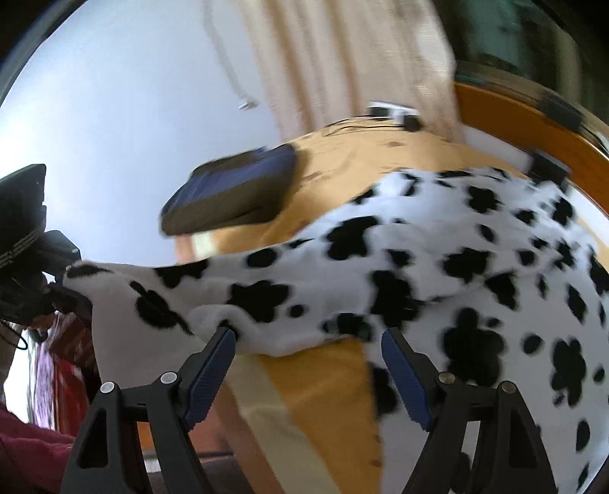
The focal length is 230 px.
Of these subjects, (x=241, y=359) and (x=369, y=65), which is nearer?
(x=241, y=359)

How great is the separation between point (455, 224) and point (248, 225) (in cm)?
30.5

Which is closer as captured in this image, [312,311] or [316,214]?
[312,311]

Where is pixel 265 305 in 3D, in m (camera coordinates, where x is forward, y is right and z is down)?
(0.240, -0.042, 0.045)

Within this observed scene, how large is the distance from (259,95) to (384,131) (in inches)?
29.69

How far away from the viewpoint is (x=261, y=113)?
3.239ft

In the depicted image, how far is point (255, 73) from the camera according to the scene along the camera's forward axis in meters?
0.819

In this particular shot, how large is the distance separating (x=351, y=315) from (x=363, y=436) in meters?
0.119

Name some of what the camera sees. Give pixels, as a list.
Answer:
- wall (114,133)

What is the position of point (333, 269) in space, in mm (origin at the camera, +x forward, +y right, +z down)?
(260, 30, 7)

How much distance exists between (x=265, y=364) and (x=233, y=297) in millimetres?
81

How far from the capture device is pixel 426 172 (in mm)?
345

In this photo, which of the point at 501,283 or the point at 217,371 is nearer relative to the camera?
the point at 217,371

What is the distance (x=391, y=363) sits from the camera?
95 mm

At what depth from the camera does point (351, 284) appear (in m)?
0.244

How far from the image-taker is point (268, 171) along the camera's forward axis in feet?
1.269

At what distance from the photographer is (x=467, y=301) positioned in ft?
0.649

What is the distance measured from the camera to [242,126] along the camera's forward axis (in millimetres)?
1000
